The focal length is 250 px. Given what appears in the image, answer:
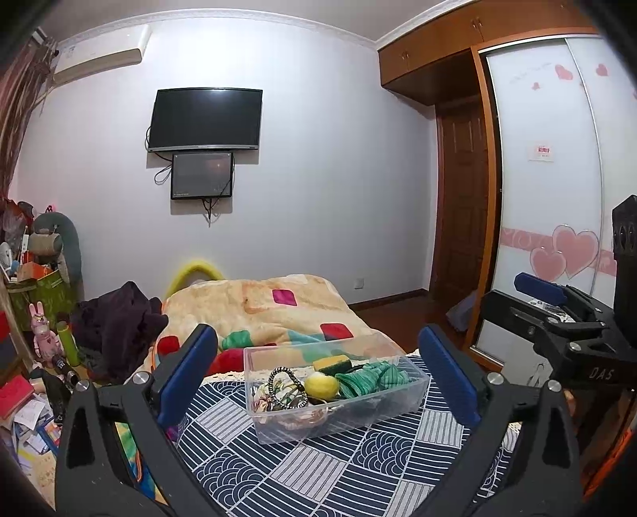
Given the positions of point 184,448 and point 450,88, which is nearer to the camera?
point 184,448

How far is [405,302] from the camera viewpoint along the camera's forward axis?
7.548 feet

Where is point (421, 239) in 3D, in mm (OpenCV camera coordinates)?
(1029, -182, 2295)

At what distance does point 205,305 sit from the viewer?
2.504 feet

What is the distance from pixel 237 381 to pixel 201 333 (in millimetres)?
362

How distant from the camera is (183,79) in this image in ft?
3.68

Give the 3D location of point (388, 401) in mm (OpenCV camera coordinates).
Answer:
(96, 200, 287)

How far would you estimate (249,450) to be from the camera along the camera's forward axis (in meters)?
0.24

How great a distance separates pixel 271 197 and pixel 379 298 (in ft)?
4.36

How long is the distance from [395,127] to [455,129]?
618 mm

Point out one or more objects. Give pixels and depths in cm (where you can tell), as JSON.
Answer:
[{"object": "green knit cloth", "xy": [372, 378], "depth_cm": 30.8}, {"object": "clear plastic bin", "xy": [335, 402]}, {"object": "wall television", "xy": [205, 119], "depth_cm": 121.8}, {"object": "orange blanket", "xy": [255, 302], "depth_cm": 81.6}, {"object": "navy patterned cloth", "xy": [319, 469]}, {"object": "yellow ball", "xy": [321, 387], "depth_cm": 29.1}]

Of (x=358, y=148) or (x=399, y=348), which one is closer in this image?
(x=399, y=348)

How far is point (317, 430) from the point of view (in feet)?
0.88

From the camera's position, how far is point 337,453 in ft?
0.80

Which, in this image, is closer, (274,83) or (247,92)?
(247,92)

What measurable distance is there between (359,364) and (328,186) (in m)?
1.49

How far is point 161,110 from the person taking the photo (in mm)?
1072

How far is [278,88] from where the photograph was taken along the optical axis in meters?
1.42
